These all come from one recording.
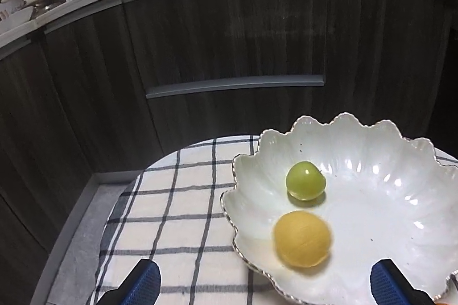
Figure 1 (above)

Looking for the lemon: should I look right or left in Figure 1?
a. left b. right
b. right
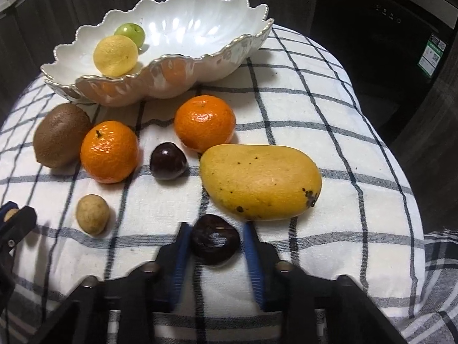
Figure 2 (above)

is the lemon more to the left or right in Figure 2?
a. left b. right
a. left
